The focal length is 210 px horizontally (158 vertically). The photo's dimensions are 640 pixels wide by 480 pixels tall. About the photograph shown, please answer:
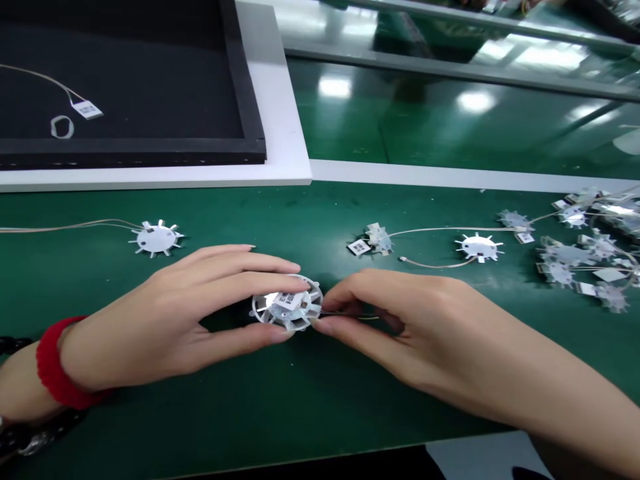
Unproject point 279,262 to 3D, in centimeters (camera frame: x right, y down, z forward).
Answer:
(-2.8, 2.1, 14.2)

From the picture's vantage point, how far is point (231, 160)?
0.185 m

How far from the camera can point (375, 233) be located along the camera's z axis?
0.666 ft

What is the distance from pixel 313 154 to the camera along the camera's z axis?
1969 mm

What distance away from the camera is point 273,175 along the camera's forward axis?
0.204 meters

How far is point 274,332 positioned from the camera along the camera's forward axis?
11.9 cm

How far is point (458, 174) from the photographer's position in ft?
0.953

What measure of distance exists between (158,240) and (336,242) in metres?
0.160

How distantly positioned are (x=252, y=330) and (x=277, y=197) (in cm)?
16.2

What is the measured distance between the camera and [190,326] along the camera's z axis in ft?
0.313

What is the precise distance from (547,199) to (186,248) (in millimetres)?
446

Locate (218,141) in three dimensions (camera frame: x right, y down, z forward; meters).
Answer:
(-0.090, -0.115, 0.171)

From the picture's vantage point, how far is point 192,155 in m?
0.171

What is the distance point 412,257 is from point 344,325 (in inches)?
5.24

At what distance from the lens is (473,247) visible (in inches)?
9.17

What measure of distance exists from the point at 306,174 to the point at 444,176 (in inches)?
7.26

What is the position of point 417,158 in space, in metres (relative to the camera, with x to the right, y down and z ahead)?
(0.482, -0.542, 1.094)
